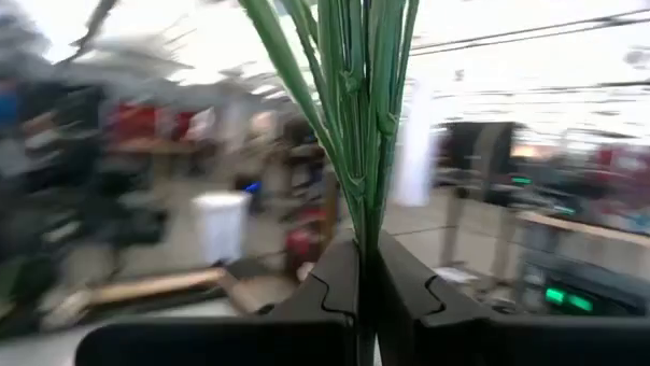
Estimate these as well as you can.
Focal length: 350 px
Tell me by how much the point at (541, 211) is farther from the camera than the point at (597, 336). In metres, please. About 2.74 m.
Compute the depth of the point at (144, 87) in camera coordinates. In metres, please. About 4.30 m.
Say the depth of the point at (631, 42). In metres, please. About 3.20 m.
Which one is deeper in the image, the point at (168, 179) or the point at (632, 250)? The point at (168, 179).
Distance of the point at (231, 72) from camera < 6 m? Yes.
Estimate the true distance between the point at (632, 250) and the point at (231, 72). In metres, please. About 4.54 m.
